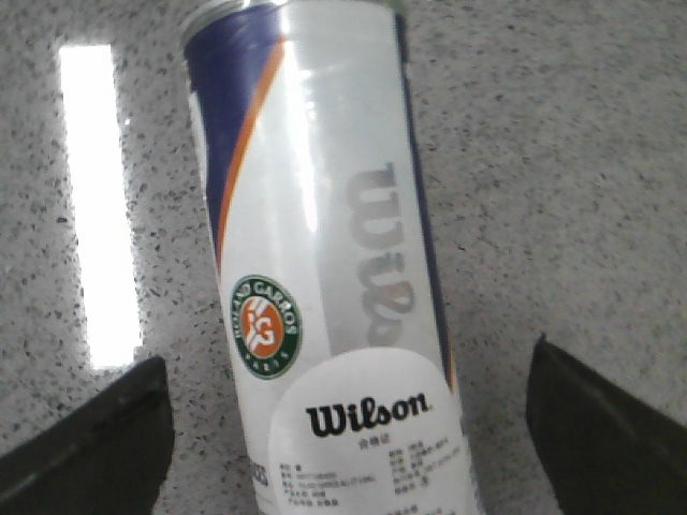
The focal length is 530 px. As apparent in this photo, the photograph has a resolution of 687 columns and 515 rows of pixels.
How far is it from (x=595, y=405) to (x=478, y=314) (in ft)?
0.481

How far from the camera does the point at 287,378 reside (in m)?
0.150

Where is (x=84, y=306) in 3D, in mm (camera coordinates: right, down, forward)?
(-96, 23, 200)

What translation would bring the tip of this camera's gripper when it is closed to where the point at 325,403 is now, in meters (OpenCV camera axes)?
(-0.007, 0.012, 0.031)

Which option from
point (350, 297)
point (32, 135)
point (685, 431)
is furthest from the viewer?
point (32, 135)

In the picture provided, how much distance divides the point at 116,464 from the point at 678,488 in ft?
0.274

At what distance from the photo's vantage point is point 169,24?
0.208 meters

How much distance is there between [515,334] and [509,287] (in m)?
0.021

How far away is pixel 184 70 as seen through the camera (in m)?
0.209

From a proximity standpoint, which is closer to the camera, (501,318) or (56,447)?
(56,447)

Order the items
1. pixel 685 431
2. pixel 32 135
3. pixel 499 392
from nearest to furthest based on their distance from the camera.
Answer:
pixel 685 431 < pixel 32 135 < pixel 499 392

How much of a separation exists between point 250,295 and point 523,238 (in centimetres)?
14.0

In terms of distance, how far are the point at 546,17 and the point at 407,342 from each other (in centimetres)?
17.7

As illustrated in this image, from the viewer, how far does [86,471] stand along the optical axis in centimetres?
8.0

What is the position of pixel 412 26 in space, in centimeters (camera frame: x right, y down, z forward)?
(3.1, -9.5, 23.0)

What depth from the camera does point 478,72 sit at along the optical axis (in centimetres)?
23.6

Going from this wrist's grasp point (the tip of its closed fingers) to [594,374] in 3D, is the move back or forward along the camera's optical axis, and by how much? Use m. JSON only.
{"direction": "back", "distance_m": 0.019}

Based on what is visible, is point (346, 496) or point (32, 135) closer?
point (346, 496)

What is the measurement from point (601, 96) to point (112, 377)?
0.804 feet

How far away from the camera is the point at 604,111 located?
0.250 m

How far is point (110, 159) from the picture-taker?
203mm

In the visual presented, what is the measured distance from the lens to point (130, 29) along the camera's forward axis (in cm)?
20.5

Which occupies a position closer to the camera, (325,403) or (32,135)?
(325,403)

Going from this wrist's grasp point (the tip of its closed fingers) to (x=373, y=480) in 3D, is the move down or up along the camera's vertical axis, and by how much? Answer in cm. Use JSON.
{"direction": "down", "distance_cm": 3.3}

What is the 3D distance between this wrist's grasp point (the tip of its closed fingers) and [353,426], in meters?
0.036

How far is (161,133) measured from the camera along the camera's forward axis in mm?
207

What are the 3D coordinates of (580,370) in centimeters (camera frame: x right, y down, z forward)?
(4.5, 2.3, 9.9)
